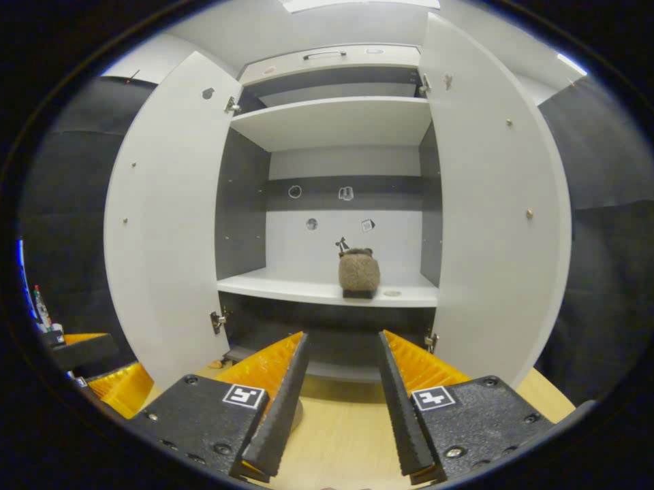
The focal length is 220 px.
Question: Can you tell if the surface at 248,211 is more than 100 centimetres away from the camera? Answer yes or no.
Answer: No.

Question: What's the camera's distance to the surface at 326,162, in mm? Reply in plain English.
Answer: From the viewpoint of this photo, the surface at 326,162 is 650 millimetres away.

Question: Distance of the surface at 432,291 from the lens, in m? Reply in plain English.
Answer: Measured from the camera, the surface at 432,291 is 0.401 metres away.

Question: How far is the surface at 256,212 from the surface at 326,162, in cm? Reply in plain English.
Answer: A straight line from the surface at 256,212 to the surface at 326,162 would be 28.2 centimetres long.

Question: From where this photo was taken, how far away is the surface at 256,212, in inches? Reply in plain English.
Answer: The surface at 256,212 has a depth from the camera of 25.0 inches.

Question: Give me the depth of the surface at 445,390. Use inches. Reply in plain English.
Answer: The range from the camera to the surface at 445,390 is 2.3 inches.

